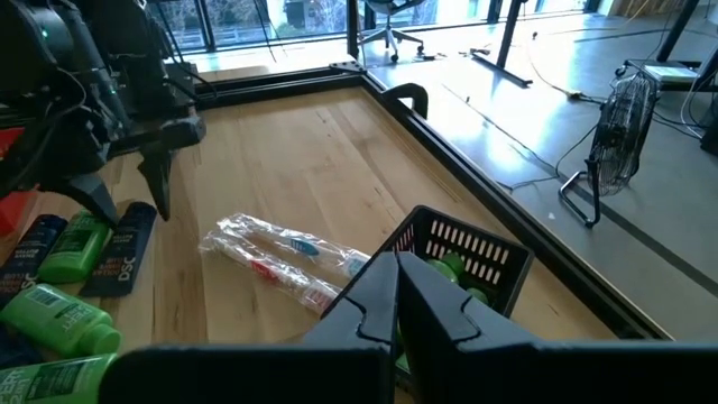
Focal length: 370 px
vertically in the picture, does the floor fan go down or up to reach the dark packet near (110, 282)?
down
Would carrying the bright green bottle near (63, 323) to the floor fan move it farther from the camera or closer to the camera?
farther
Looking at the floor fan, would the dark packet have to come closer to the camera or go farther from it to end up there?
farther
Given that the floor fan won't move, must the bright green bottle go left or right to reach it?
right
